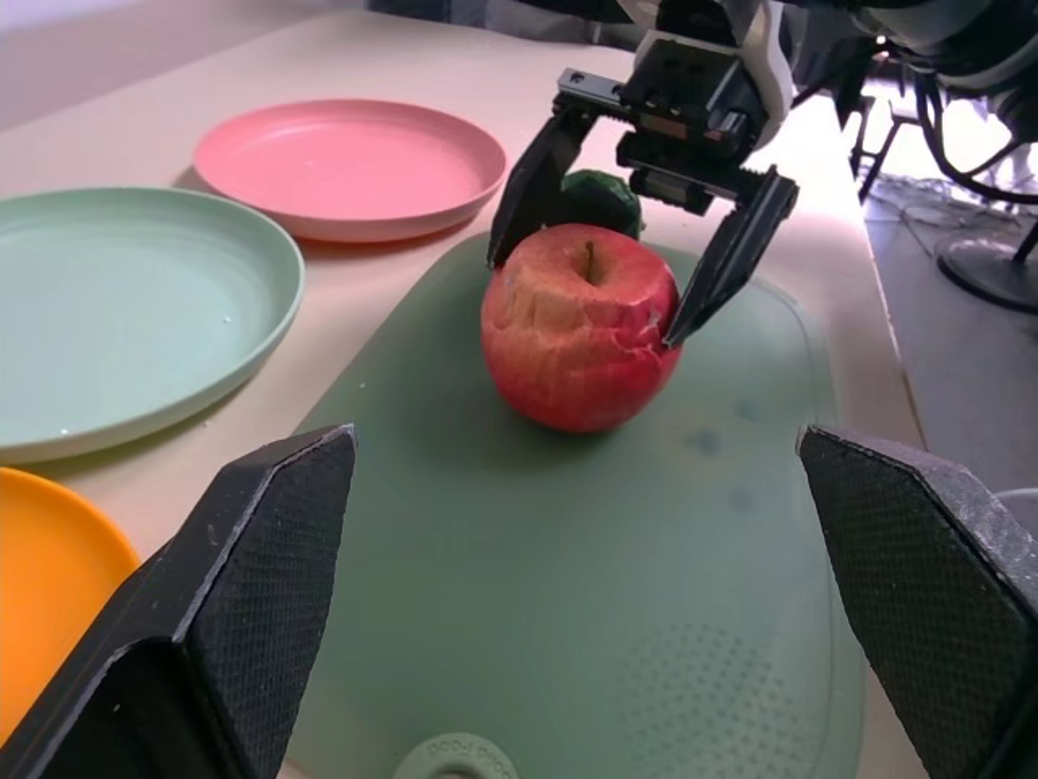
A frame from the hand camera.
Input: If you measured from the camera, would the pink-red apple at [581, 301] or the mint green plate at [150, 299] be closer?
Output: The pink-red apple
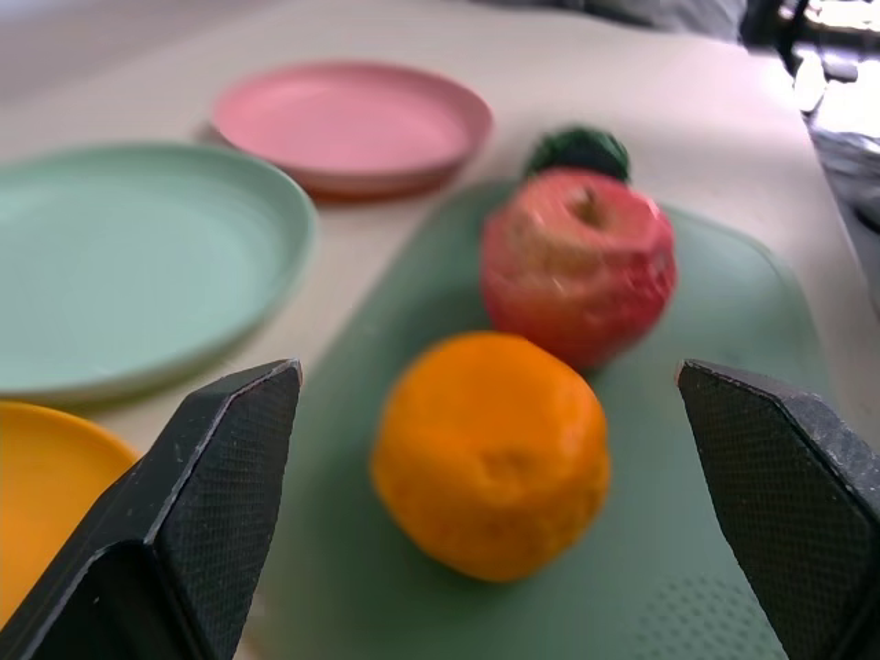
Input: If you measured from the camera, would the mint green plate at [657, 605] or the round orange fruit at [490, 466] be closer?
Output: The round orange fruit
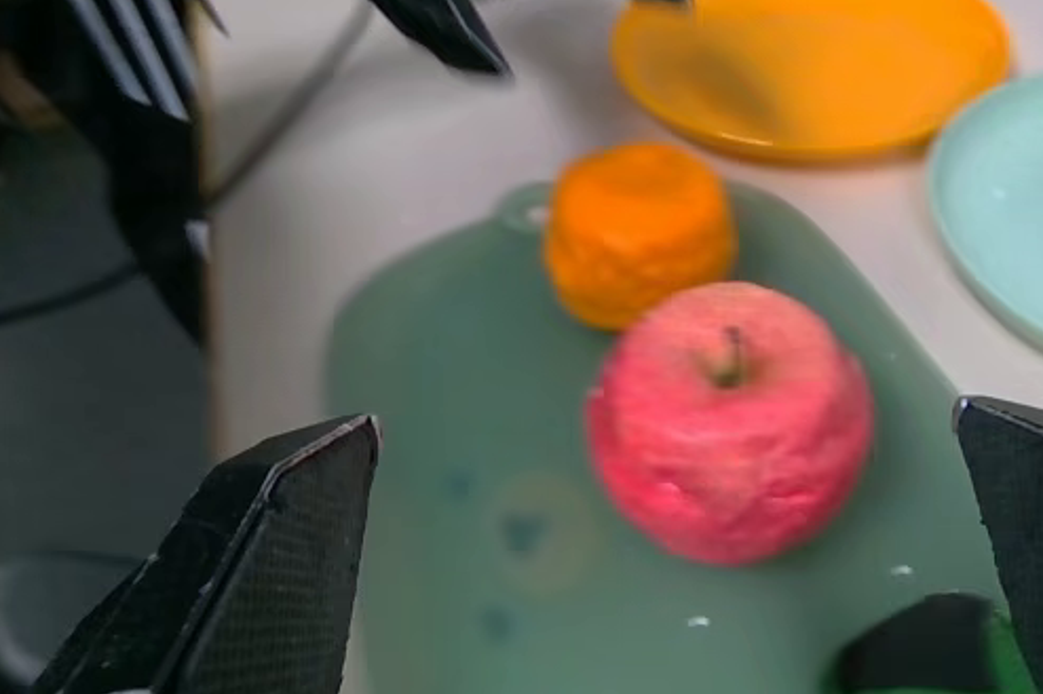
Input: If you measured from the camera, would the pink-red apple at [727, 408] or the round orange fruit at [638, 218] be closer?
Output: The pink-red apple
